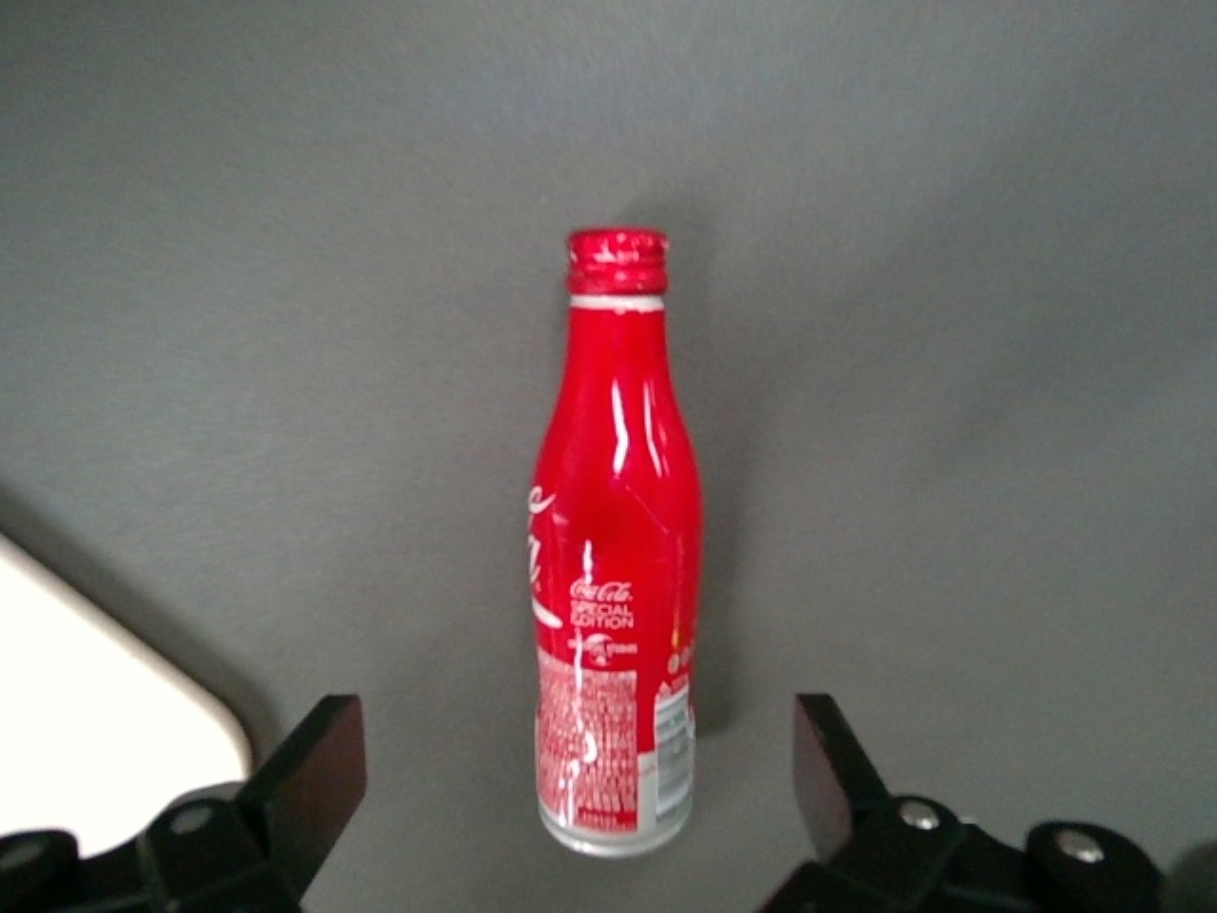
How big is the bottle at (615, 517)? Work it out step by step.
True size ≈ 17.1 cm
Edge pixels: (615, 229), (615, 854)
Apparent size = 854 − 229 = 625 px
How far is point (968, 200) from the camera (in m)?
0.229
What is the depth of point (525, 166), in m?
0.221
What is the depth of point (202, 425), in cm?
23.5
